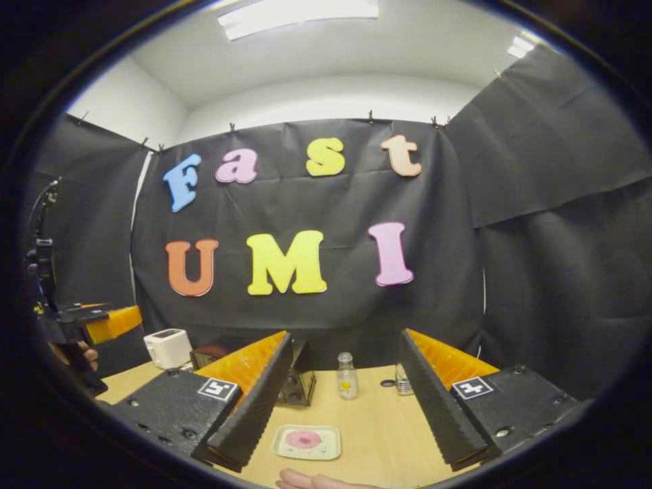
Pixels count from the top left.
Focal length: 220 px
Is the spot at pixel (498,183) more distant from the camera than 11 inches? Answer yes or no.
Yes
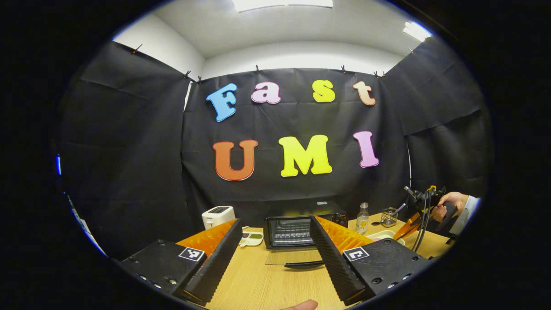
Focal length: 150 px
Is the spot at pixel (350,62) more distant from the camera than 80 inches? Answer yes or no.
No
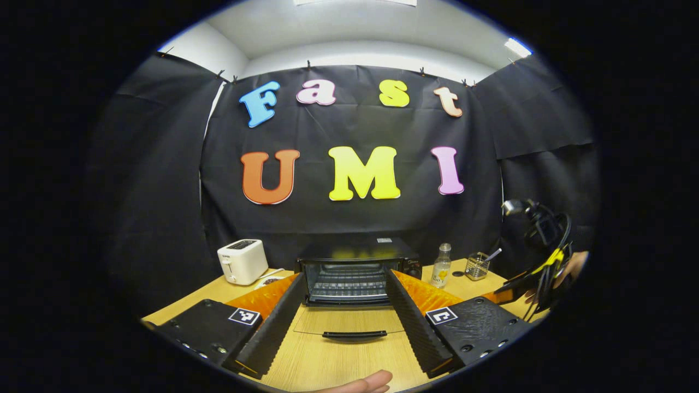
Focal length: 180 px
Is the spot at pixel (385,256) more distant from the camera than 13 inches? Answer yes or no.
Yes
